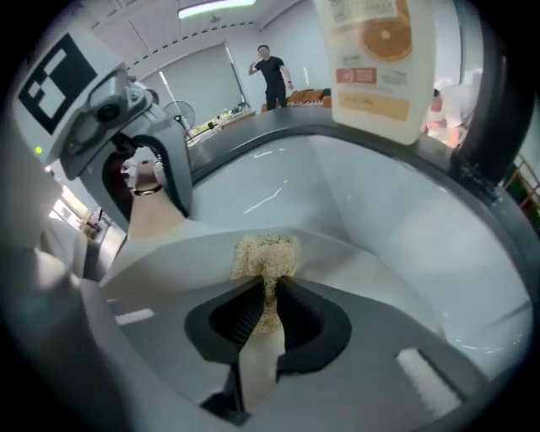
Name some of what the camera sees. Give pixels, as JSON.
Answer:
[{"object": "yellowish scrub sponge", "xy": [266, 256]}]

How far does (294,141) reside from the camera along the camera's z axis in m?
0.161

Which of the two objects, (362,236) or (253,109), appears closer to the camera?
(362,236)

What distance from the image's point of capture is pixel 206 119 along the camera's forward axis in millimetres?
2779

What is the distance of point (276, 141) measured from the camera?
0.534 ft

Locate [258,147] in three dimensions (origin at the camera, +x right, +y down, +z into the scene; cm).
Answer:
(-1.9, -9.3, 16.2)

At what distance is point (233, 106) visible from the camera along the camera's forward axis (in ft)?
9.548

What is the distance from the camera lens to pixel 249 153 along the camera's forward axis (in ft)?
0.525

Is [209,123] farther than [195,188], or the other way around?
[209,123]

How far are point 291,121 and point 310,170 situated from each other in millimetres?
86

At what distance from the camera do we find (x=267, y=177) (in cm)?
15.5

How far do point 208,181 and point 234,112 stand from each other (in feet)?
13.407

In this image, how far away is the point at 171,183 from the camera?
99 mm

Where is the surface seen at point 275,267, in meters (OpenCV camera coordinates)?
(0.002, 0.044, 0.102)

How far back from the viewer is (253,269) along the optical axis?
10.4 cm

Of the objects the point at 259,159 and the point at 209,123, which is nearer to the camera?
the point at 259,159

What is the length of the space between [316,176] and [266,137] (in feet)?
0.283

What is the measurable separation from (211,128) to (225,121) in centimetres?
50.5
